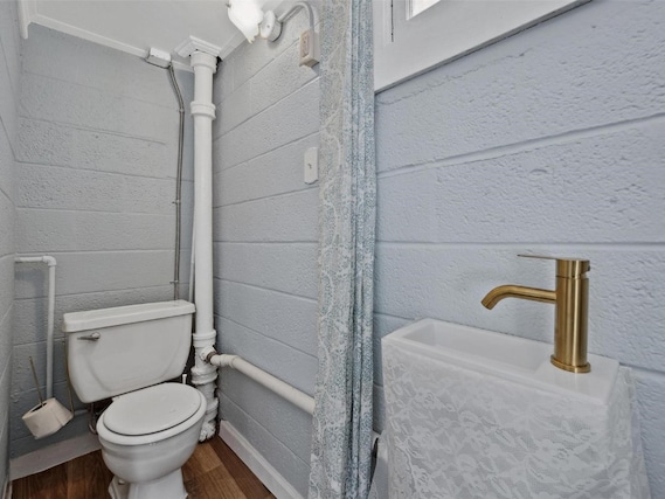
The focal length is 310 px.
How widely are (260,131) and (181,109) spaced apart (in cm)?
70

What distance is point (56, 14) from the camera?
1.40 meters

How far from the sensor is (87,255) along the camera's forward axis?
1.54 metres

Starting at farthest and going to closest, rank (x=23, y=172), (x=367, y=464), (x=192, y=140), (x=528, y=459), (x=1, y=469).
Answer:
(x=192, y=140) → (x=23, y=172) → (x=1, y=469) → (x=367, y=464) → (x=528, y=459)

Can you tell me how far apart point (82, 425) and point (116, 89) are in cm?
170

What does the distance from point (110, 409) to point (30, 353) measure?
57 cm

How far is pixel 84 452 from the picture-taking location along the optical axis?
60.3 inches

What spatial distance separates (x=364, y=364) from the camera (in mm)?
798

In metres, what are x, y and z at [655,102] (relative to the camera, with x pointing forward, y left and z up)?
(0.48, -0.52, 0.24)

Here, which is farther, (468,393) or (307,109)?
(307,109)

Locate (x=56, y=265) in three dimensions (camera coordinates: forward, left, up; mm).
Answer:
(1461, 1281, -76)

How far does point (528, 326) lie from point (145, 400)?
4.68 ft

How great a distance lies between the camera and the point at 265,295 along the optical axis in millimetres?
1356

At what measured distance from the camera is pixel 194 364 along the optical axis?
177cm

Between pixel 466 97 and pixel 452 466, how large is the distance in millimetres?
735

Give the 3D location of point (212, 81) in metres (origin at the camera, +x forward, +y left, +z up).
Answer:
(1.72, 0.66, 0.93)

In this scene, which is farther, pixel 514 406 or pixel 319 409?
pixel 319 409

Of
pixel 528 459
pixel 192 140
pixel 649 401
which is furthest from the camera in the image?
pixel 192 140

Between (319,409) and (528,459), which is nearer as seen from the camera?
(528,459)

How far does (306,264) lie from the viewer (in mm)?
1140

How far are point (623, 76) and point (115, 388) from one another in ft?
6.36

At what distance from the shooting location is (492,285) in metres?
0.66

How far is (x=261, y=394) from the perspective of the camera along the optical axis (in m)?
1.39
